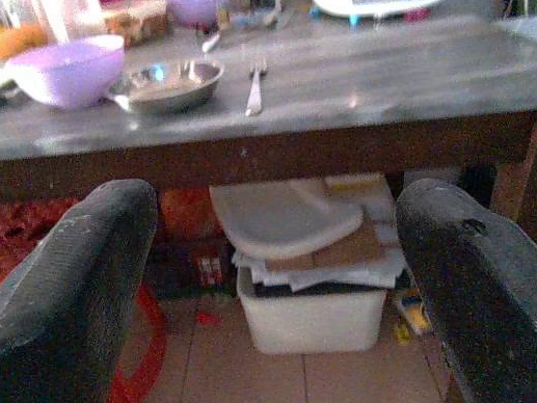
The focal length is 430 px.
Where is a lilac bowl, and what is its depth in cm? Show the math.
Position in the image: (69, 75)
Endpoints: (17, 85), (122, 64)
Apparent size = sqrt((122 - 17)^2 + (85 - 64)^2) = 107 px
Actual size: about 12.3 cm
Depth = focal length * actual size / apparent size = 430 * 12.3 / 107 = 49.4 cm
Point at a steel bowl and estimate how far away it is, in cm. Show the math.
Position in the image: (170, 81)
Endpoints: (106, 94), (217, 82)
Apparent size = sqrt((217 - 106)^2 + (94 - 82)^2) = 112 px
Actual size: about 12.7 cm
Depth = focal length * actual size / apparent size = 430 * 12.7 / 112 = 48.8 cm
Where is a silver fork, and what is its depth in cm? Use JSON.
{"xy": [259, 70], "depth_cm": 55.4}
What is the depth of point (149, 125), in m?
0.44
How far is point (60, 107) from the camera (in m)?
0.51
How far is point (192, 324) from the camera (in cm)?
108.2
